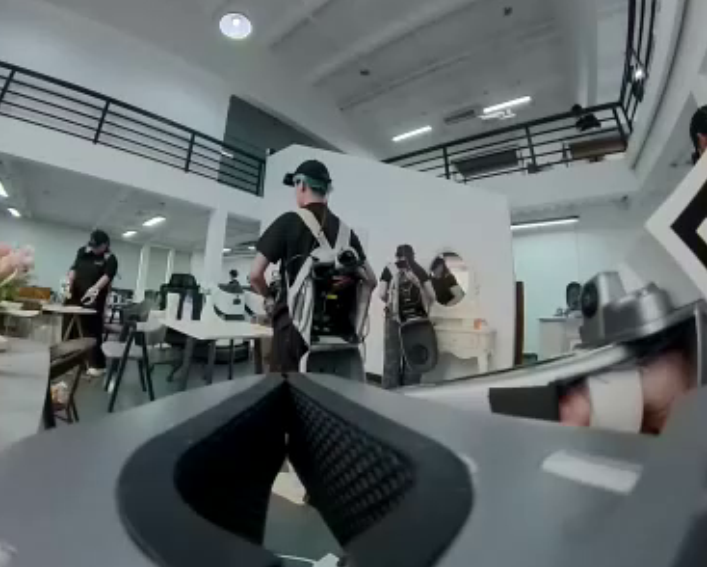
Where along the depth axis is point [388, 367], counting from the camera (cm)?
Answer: 293
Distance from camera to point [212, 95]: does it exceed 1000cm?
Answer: Nope
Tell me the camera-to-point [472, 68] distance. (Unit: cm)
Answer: 538
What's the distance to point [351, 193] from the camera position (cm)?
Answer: 385
